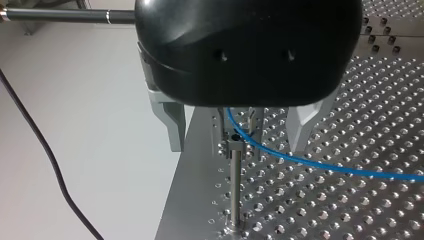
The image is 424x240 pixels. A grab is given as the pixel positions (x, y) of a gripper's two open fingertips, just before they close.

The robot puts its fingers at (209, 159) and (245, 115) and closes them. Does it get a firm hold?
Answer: Yes

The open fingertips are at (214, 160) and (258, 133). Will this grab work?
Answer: Yes

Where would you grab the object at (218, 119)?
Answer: [[183, 148], [262, 118]]

